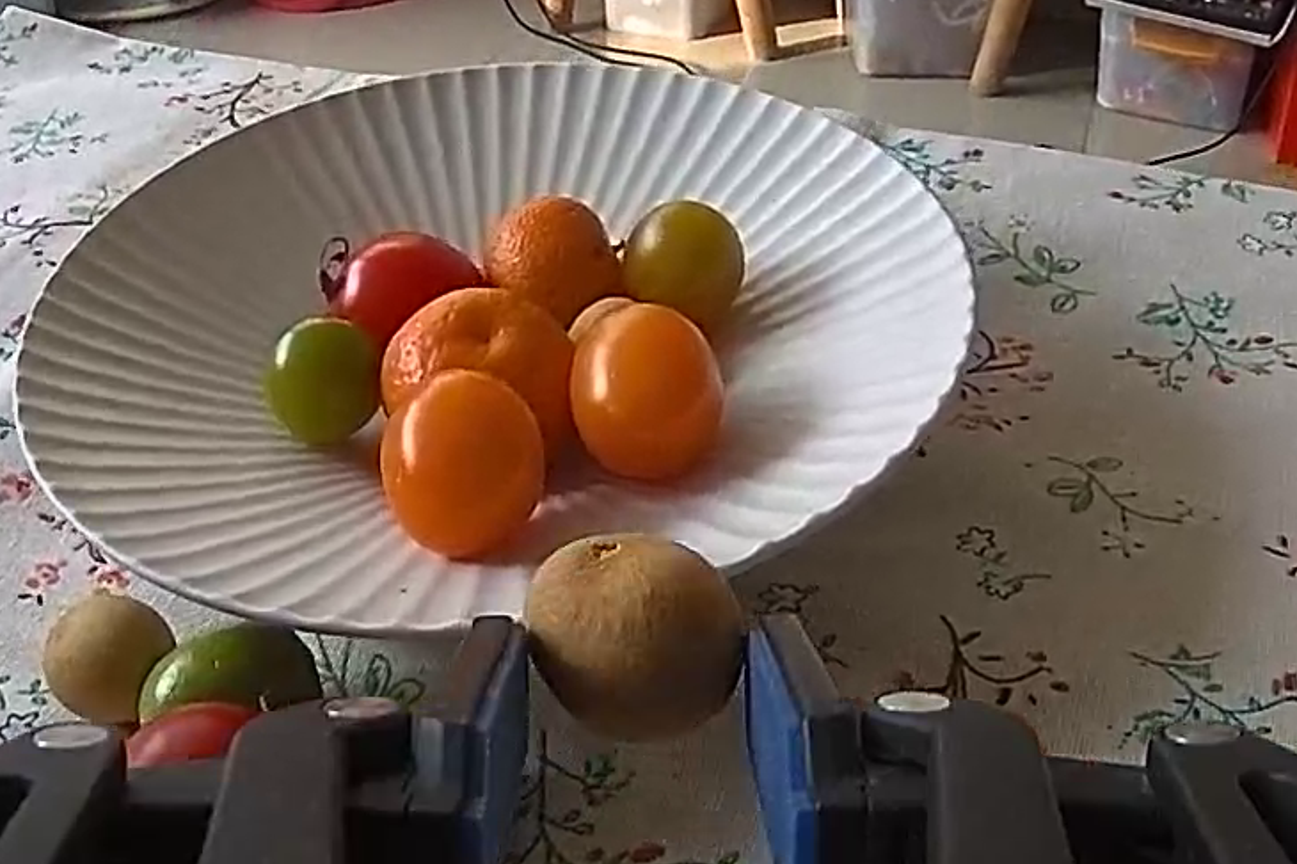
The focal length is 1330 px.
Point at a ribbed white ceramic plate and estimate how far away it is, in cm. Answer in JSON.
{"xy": [144, 347], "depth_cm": 29.4}
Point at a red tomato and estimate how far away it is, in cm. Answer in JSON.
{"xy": [391, 276], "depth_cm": 30.2}
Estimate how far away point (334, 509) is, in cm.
26.5
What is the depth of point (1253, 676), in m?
0.235
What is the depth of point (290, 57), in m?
1.372
